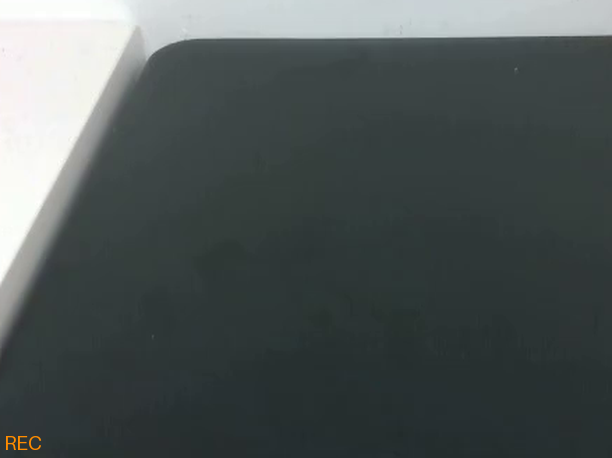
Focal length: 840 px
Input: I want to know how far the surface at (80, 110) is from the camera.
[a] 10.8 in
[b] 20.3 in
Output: b
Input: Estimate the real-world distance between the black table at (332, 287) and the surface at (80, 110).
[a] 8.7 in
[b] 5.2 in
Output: a
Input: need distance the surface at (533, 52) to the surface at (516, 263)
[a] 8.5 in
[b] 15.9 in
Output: a
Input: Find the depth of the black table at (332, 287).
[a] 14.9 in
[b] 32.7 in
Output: a
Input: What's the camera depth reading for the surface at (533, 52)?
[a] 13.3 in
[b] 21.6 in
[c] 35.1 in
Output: b
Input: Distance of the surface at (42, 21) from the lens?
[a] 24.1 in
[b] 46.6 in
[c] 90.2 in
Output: a
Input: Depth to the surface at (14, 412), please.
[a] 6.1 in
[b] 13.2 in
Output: b
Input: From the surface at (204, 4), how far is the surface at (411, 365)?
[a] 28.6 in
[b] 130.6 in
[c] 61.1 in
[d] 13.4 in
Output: d
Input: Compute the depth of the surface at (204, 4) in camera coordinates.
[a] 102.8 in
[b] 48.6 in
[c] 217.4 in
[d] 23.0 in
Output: d
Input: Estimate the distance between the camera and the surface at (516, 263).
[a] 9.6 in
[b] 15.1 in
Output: b
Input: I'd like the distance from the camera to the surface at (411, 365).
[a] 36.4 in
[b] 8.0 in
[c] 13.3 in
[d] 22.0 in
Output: c
